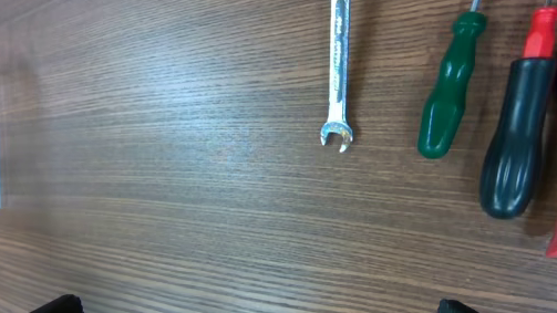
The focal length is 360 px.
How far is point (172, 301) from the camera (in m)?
0.295
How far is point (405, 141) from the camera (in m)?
0.206
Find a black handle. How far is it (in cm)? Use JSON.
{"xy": [514, 155], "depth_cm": 16.7}
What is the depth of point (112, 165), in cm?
31.5
